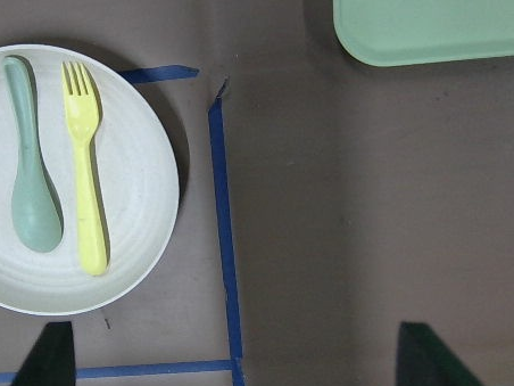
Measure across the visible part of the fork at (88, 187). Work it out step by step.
Real size: about 16.0 cm
Opposite edges: (77, 62), (97, 274)
Size in pixels = sqrt((97 - 77)^2 + (274 - 62)^2) = 213 px
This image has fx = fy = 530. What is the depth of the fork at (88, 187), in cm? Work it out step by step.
Depth = focal length * real size / size in pixels = 530 * 16.0 / 213 = 39.8 cm
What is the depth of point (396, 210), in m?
0.393
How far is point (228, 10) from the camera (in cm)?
36.4
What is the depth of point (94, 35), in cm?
37.6
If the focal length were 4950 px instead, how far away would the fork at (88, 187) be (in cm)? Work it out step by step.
Depth = focal length * real size / size in pixels = 4950 * 16.0 / 213 = 371.8 cm
